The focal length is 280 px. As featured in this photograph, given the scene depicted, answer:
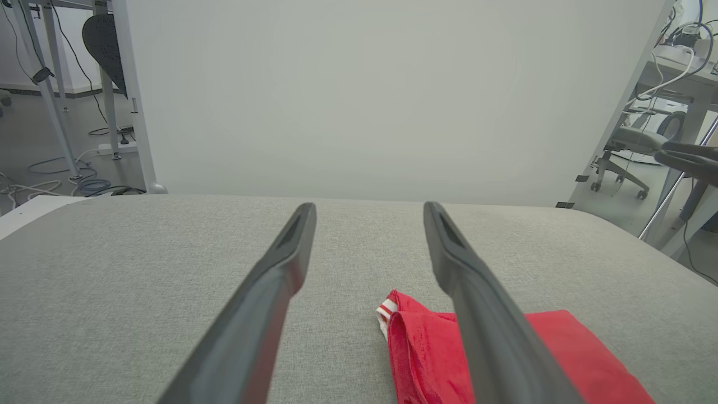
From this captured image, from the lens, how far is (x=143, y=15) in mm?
529

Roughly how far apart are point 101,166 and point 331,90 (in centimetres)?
136.3

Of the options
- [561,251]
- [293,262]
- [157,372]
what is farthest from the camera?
[561,251]

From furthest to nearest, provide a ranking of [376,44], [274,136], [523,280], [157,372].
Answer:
1. [274,136]
2. [376,44]
3. [523,280]
4. [157,372]

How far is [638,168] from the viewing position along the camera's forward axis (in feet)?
7.680

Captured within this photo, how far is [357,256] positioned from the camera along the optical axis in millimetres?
348

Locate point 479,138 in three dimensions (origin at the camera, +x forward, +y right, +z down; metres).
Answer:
(0.720, 0.320, -0.141)

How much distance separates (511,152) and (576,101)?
0.200 m

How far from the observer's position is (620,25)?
0.612m

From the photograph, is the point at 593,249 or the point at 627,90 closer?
the point at 593,249

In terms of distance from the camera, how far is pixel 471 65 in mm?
632

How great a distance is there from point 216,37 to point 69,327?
0.558 metres

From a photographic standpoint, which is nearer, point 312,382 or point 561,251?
point 312,382

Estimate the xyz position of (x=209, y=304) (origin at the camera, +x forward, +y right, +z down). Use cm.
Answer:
(26.1, -14.4, 10.9)

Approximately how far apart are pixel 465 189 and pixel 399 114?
30.4 cm

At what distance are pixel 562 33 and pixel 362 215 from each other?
2.096 feet

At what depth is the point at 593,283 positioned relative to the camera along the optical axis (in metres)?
0.367

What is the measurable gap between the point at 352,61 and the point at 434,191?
16.10 inches

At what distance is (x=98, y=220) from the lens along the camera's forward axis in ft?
1.194

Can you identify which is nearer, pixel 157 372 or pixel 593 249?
pixel 157 372

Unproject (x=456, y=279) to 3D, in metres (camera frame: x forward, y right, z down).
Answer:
(0.076, 0.027, 0.025)

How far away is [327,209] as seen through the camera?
0.460 m

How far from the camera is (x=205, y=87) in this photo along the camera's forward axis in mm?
604
